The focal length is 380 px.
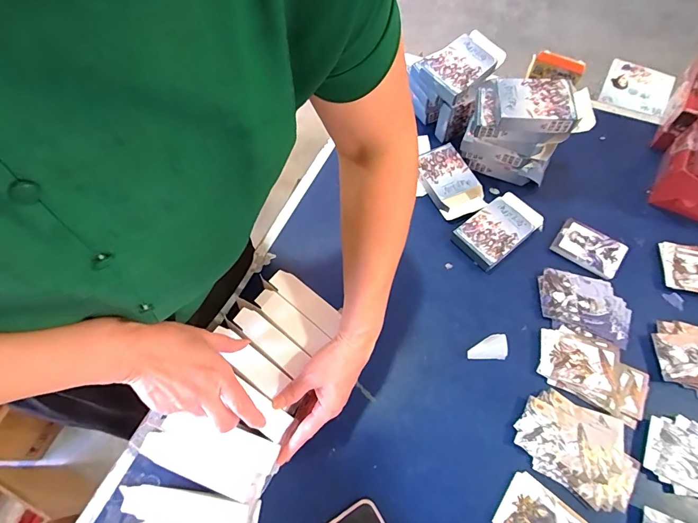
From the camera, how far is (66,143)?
0.18 metres

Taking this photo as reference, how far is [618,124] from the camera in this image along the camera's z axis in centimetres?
73.0

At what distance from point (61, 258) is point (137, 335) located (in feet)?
0.49

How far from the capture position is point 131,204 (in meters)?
0.23

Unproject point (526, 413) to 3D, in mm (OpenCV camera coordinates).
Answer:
(224, 192, 485)

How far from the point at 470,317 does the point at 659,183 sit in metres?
0.39

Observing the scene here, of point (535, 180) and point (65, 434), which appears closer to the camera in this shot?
point (535, 180)

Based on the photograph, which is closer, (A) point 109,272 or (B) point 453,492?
(A) point 109,272

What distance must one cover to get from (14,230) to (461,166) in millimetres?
596

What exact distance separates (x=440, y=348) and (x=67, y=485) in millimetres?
1152

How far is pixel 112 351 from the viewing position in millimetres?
334

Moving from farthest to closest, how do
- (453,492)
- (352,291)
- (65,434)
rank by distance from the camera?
1. (65,434)
2. (453,492)
3. (352,291)

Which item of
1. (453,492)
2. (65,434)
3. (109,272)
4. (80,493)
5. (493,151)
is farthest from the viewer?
(65,434)

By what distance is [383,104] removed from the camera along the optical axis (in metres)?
0.31

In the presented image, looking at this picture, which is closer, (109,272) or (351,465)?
(109,272)

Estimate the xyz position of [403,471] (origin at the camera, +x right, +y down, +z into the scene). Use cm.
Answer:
(6.7, 25.7, 46.8)

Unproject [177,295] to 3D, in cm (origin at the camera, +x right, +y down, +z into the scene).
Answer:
(-14.9, 3.0, 33.4)

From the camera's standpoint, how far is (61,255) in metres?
0.22

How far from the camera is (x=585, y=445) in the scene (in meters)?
0.46

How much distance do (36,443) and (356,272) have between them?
1.37m

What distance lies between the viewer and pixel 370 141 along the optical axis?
0.34 m

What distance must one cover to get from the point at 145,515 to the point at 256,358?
188 mm

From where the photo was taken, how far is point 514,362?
1.699 feet
